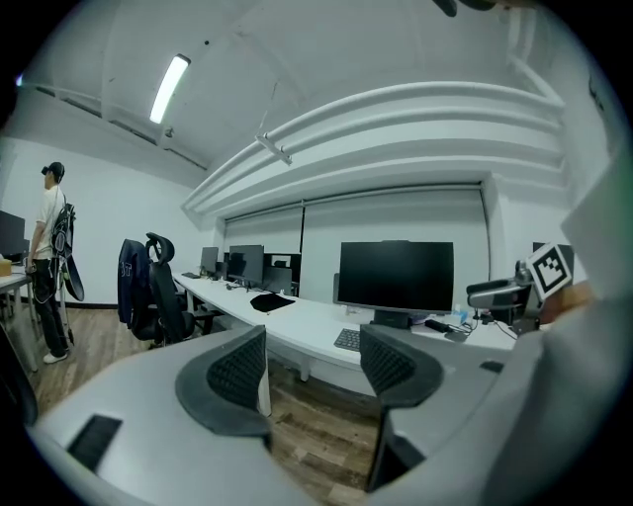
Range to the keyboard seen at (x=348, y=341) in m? 0.54
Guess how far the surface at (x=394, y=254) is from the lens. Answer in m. 0.66
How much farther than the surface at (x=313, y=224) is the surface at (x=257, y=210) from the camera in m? 0.49
